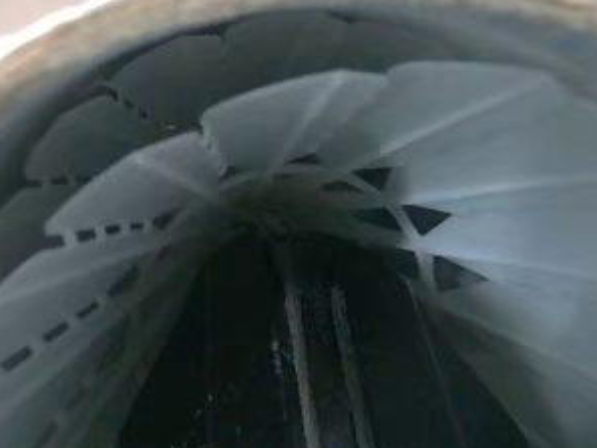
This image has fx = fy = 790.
Out of the surface at column 585, row 426 and the surface at column 483, row 31, closest to the camera is the surface at column 483, row 31.
Measured in 3D, the distance from the surface at column 585, row 426 to the surface at column 155, row 382 is 0.04 m.
Relative to the camera, the surface at column 509, row 358 sits at a depth of 0.08 m.
Judging by eye, the surface at column 509, row 155 is 0.07 m from the camera.
